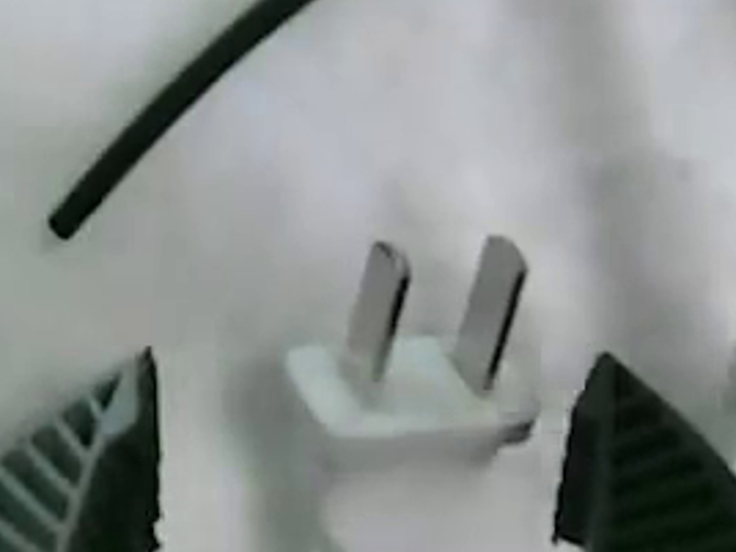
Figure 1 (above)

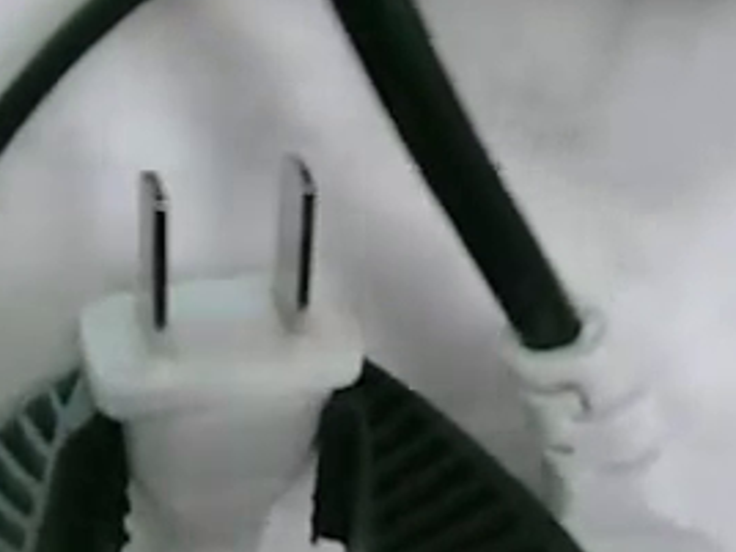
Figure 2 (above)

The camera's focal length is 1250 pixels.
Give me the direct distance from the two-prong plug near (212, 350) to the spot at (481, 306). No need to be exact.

In the real scene, the two-prong plug near (212, 350) and the spot at (481, 306) are separated by 29 mm, point to point.

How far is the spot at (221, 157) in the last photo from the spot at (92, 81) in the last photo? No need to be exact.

The vector from the spot at (221, 157) in the last photo to the spot at (92, 81) in the last photo has a length of 14 mm.

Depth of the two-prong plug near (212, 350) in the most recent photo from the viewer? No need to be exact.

From where the picture was taken, the two-prong plug near (212, 350) in the most recent photo is about 109 mm away.

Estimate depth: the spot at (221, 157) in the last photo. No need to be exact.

The spot at (221, 157) in the last photo is at a depth of 114 mm.

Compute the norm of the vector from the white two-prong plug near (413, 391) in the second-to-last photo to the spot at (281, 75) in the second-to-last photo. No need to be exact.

A straight line from the white two-prong plug near (413, 391) in the second-to-last photo to the spot at (281, 75) in the second-to-last photo would be 36 mm long.

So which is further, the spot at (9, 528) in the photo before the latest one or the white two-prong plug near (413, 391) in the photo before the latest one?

Of the spot at (9, 528) in the photo before the latest one and the white two-prong plug near (413, 391) in the photo before the latest one, the one sitting further away is the white two-prong plug near (413, 391) in the photo before the latest one.

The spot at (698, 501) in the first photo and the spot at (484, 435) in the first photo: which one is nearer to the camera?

The spot at (698, 501) in the first photo and the spot at (484, 435) in the first photo differ in depth, and the closer of them is the spot at (698, 501) in the first photo.

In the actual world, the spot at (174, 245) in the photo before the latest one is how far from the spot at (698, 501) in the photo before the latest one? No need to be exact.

Going straight from the spot at (174, 245) in the photo before the latest one to the spot at (698, 501) in the photo before the latest one covers 56 mm.

